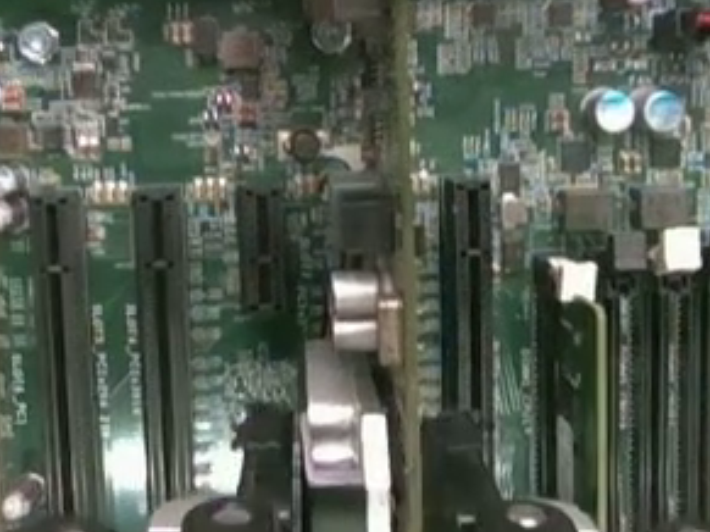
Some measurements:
Query: Is distance camera to pixel (259, 184) smaller than 30 cm? Write 1 for yes and 0 for no.
Result: 1
Query: Give me the range from the camera to the memory stick at (574, 386). Tell me briefly.
Result: 18.9 cm, roughly.
Query: i need the depth for pixel (111, 342)
Tell me briefly.
Result: 19.8 cm from the camera.
Query: Estimate the real-world distance between pixel (111, 342) and the memory stick at (574, 386). Tell me briefly.
Result: Straight line: 9.2 cm.
Query: distance camera pixel (628, 176)
Tell me briefly.
Result: Looks like 20.1 cm.
Query: Depth estimate for pixel (574, 233), please. Answer in a sentence.
Result: Pixel (574, 233) sits about 20.2 cm away.
